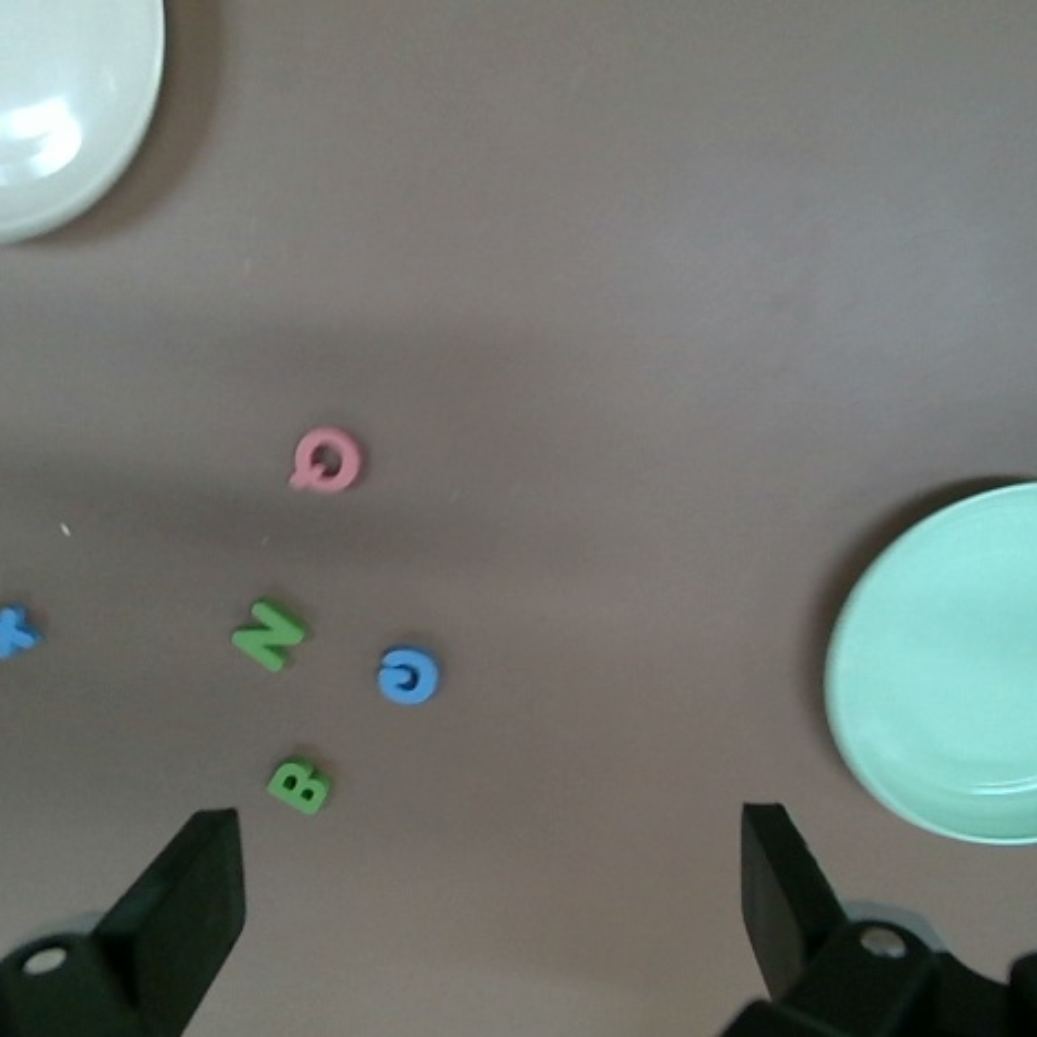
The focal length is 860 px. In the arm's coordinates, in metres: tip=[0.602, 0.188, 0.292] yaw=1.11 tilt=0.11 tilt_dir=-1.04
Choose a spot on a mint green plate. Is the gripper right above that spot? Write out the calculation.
Mint green plate: pixel (1035, 651)
Spot straight below the gripper: (555, 509)
Error right in the picture ≈ 0.256 m
Error up in the picture ≈ -0.077 m
Picture right, in the arm's axes = (cos(yaw), sin(yaw)) = (cos(1.11), sin(1.11)) = (0.445, 0.896)
Picture up, in the arm's axes = (-sin(yaw), cos(yaw)) = (-0.896, 0.445)
Move = error right * picture right + error up * picture up = 0.256 * (0.445, 0.896) + (-0.077) * (-0.896, 0.445) = (0.183, 0.195) m
Goal = tip + move = (0.602, 0.188) + (0.183, 0.195) = (0.785, 0.383) m
Length of the move = sqrt(0.183^2 + 0.195^2) = 0.267 m
Lined up (within 0.02 m)? 0.267 >= 0.02, so no
